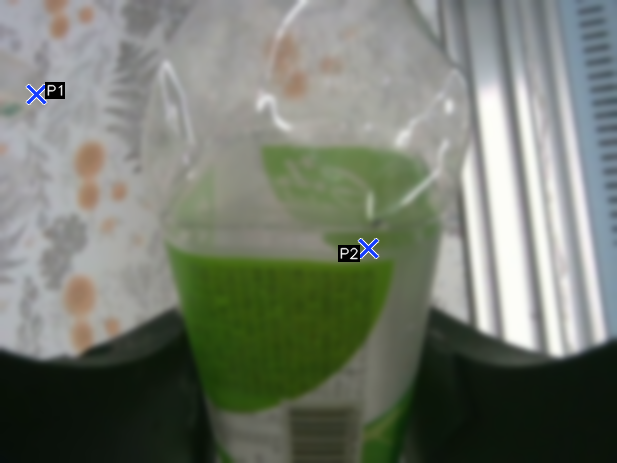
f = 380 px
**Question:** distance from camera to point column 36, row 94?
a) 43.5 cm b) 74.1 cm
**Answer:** a

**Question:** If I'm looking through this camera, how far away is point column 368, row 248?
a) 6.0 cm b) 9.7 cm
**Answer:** a

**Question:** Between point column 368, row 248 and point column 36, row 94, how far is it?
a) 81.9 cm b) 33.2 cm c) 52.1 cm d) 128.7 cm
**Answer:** c

